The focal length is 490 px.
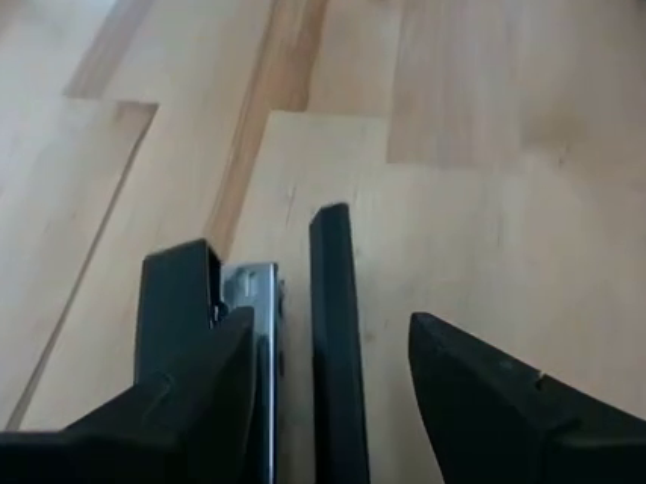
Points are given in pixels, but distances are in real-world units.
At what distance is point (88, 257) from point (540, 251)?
139 millimetres

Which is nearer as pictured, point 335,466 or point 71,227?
point 335,466

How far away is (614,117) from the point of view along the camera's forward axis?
0.175m

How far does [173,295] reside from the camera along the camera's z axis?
0.112 m

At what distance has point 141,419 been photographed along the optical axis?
0.059m

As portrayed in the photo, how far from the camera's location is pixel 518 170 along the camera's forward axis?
0.539 feet

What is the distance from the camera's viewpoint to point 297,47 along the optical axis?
0.200 meters

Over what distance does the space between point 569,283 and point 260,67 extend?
0.443 ft

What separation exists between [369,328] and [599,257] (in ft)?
0.231

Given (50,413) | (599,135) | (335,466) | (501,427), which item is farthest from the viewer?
(599,135)

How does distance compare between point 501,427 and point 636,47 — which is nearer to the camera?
point 501,427

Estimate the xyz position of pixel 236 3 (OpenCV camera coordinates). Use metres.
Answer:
(-0.039, -0.107, 0.217)

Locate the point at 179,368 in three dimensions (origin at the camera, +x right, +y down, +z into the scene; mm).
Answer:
(-23, 20, 75)

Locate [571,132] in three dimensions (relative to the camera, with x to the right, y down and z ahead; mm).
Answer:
(84, -37, 172)

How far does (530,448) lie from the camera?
63mm

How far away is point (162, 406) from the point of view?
6.3cm

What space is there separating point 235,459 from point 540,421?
5.1cm

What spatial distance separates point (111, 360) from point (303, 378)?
5.5cm

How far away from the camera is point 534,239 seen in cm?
15.1

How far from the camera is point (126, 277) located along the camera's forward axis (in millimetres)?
148

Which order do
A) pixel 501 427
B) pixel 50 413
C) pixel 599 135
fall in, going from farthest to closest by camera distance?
pixel 599 135, pixel 50 413, pixel 501 427

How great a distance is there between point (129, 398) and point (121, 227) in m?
0.104

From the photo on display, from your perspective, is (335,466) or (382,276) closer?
(335,466)
